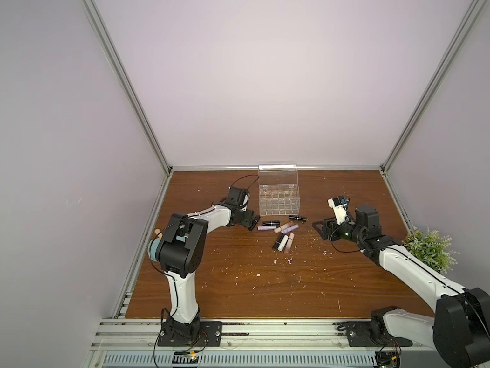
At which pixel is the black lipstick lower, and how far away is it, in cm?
(280, 235), 97.0 cm
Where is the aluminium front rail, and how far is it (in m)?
(239, 335), 0.761 m
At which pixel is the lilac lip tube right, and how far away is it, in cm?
(293, 227), 99.3 cm
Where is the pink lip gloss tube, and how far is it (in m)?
(290, 242), 0.945 m
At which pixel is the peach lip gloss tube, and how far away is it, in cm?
(277, 230), 98.2 cm
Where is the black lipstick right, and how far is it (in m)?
(291, 216), 1.032 m
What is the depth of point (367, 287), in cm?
84.4
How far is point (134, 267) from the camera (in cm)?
95.0
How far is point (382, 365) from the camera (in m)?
0.72
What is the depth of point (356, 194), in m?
1.13
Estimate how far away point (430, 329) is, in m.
0.48
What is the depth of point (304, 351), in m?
0.72
